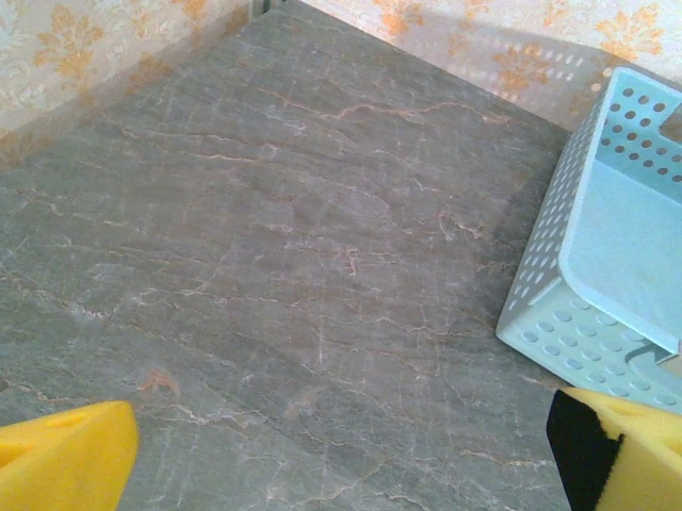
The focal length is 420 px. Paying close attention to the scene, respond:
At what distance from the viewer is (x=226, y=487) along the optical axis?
197 millimetres

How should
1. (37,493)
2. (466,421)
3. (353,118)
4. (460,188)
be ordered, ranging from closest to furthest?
(37,493)
(466,421)
(460,188)
(353,118)

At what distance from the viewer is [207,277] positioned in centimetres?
25.8

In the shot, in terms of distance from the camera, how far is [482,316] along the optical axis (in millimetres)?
286

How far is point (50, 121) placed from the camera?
0.321m

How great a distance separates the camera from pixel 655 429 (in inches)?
2.78

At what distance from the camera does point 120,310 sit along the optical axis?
23.5 centimetres

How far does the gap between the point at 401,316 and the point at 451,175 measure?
156 mm

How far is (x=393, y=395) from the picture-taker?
24.1cm

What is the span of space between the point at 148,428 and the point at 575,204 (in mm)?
262

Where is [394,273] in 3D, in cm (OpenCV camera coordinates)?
(4.1, 1.1, 29.1)

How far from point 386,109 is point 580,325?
26.4 centimetres

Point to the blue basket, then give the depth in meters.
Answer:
(597, 245), 0.348 meters

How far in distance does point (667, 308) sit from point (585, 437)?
32.1cm

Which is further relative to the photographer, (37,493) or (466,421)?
(466,421)

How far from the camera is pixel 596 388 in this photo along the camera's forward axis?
0.252 m

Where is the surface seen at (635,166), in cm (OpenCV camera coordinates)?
(29.6, -8.9, 40.9)

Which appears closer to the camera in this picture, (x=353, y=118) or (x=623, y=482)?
(x=623, y=482)
